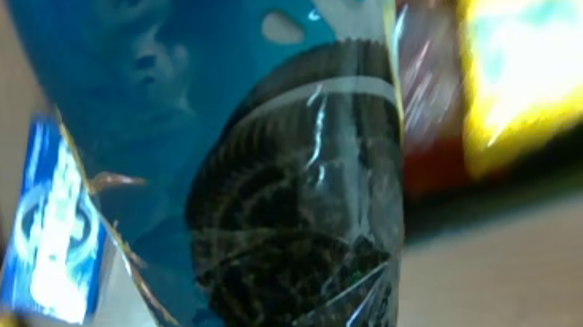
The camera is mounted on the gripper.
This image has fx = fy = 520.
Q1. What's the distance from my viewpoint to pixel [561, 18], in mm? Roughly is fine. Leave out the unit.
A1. 196

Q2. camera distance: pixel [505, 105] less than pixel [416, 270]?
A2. yes

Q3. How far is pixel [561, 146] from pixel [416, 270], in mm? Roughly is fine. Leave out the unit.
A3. 86

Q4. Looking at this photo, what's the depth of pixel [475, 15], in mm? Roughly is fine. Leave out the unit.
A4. 196

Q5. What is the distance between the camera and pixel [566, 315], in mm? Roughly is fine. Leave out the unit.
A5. 262

